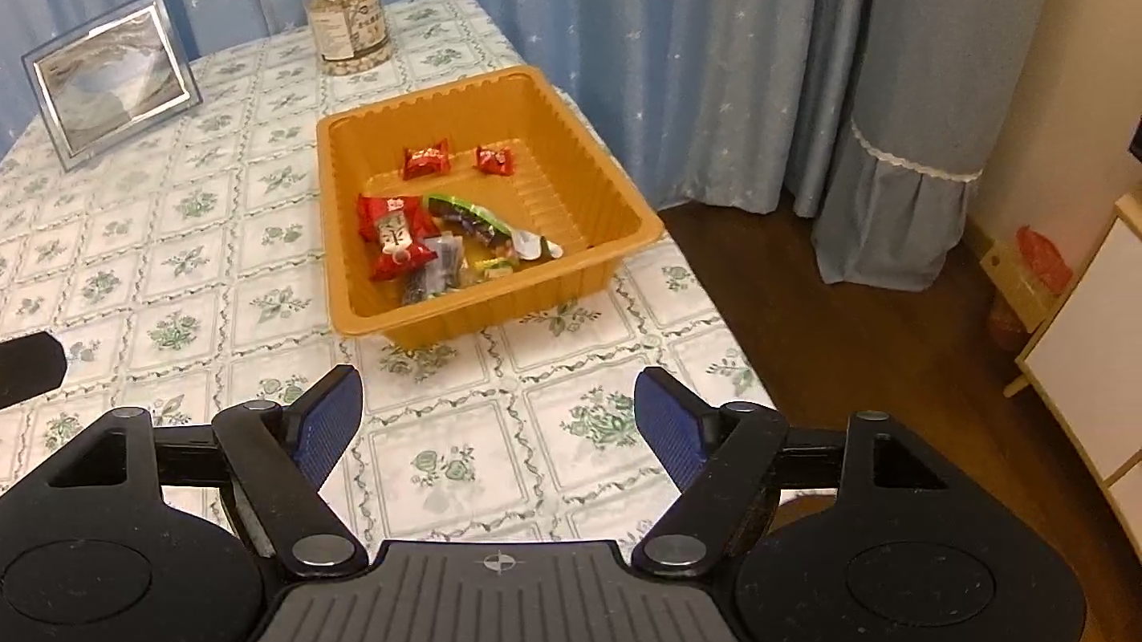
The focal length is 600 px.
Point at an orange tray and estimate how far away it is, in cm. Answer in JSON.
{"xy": [564, 190], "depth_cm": 49.6}
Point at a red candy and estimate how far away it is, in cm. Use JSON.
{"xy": [421, 161], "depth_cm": 54.7}
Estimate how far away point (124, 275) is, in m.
0.503
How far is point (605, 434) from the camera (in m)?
0.342
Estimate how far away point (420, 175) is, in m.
0.555
